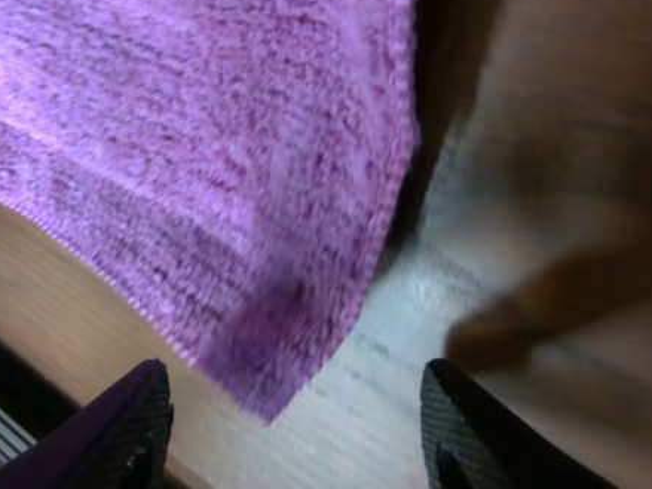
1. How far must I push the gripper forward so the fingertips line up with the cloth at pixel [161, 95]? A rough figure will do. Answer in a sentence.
Ignoring sideways offset, the cloth at pixel [161, 95] is ahead of the fingertips along the gripper's pointing direction by 3 centimeters.
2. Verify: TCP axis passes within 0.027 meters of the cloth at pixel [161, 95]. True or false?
False
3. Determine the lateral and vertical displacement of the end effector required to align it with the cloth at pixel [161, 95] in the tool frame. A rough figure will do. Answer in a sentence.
To center the cloth at pixel [161, 95] on the tool axis, the gripper moves 3 centimeters left and 5 centimeters up.
